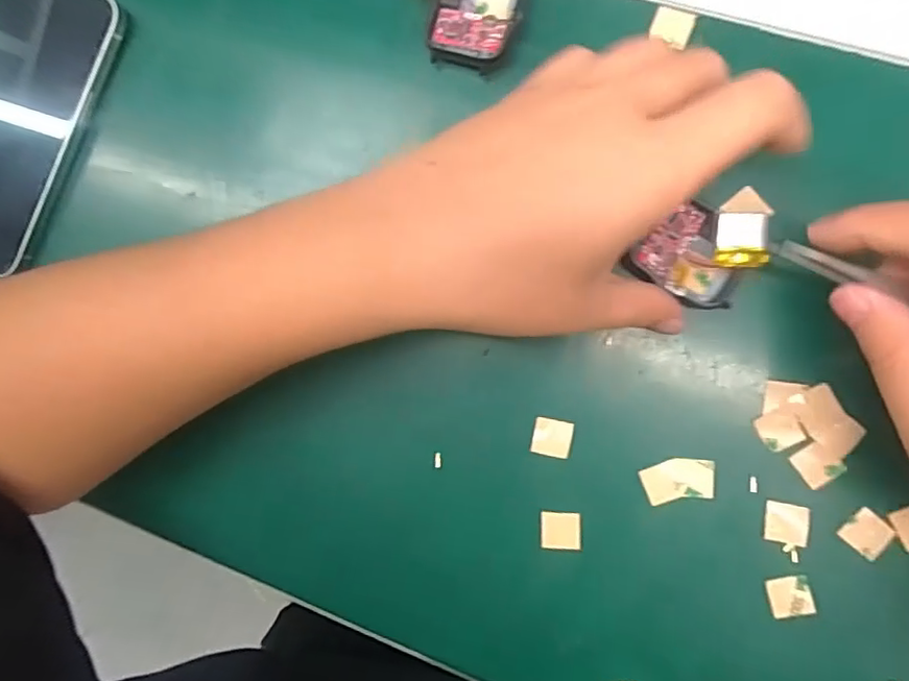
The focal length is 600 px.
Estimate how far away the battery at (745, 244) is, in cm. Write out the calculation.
Edges: (741, 212), (741, 268)
Real size ≈ 2.2 cm
Apparent size = 268 − 212 = 56 px
Depth = focal length × real size ÷ apparent size = 600 × 2.2 ÷ 56 = 23.6 cm
